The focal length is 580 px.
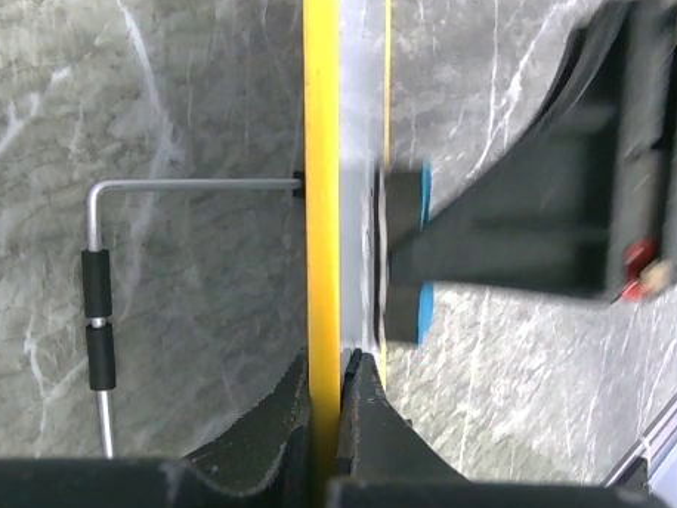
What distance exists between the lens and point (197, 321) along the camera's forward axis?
26.5 centimetres

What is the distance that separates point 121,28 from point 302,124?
0.093 meters

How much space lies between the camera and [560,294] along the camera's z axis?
0.199 m

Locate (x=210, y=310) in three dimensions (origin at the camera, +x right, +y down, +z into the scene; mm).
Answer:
(-59, 27, 269)

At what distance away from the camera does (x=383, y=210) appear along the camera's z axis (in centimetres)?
21.0

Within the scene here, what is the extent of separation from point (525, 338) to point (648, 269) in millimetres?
288

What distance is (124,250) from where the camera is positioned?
0.240 meters

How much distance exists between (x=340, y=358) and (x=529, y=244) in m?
0.119

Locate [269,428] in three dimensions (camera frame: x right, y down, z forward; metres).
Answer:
(-0.011, 0.028, 0.091)

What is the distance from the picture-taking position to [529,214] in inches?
8.00

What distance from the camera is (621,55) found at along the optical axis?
7.27 inches

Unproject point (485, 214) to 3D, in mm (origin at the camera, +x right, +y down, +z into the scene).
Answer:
(53, -14, 207)

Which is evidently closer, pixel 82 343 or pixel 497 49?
pixel 82 343

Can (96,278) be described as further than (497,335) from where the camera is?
No

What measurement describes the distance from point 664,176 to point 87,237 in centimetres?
20.8

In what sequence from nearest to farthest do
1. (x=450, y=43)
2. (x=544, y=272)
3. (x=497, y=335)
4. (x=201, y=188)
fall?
(x=544, y=272)
(x=201, y=188)
(x=450, y=43)
(x=497, y=335)

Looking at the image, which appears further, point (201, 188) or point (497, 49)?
point (497, 49)

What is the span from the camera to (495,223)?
8.14 inches

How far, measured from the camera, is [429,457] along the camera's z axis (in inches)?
3.09

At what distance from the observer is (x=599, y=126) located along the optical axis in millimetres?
191

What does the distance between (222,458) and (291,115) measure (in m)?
0.230

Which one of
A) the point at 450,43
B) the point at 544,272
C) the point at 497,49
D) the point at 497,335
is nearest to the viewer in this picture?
the point at 544,272

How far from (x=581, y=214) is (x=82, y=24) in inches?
7.63
